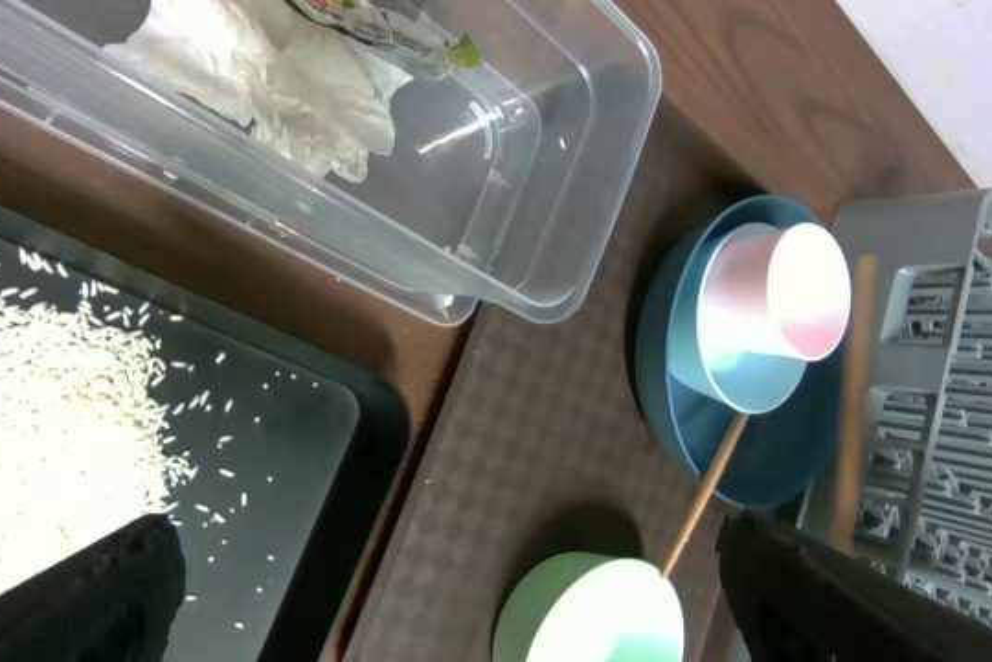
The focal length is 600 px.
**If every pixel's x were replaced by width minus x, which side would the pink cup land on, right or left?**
left

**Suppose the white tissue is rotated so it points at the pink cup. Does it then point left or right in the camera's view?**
right

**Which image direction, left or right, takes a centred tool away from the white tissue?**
right

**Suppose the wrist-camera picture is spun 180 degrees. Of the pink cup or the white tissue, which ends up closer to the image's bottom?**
the white tissue

